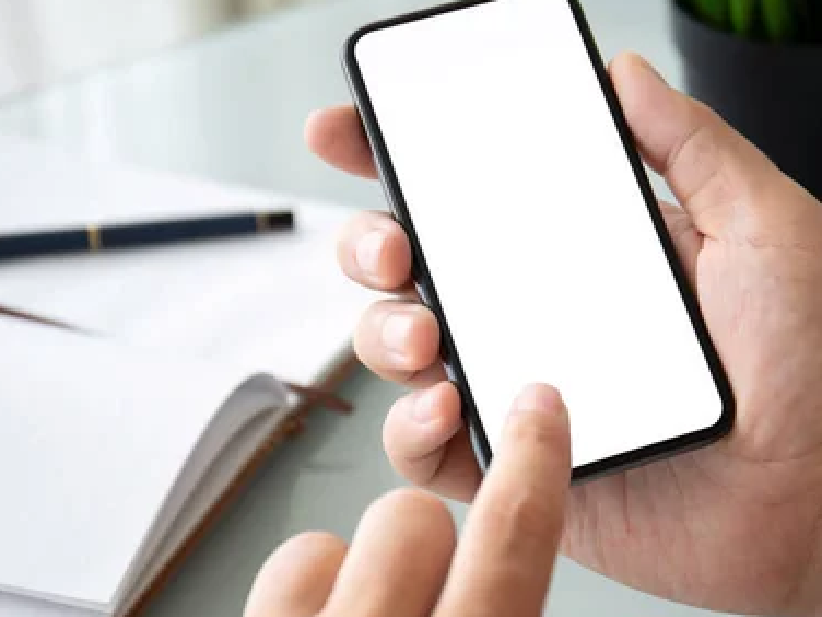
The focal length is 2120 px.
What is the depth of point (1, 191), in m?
0.799
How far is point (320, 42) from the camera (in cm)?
92.3
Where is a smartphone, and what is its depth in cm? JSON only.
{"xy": [536, 226], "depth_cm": 62.8}
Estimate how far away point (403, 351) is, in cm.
61.1
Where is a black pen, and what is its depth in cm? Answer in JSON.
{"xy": [114, 237], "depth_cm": 75.9}
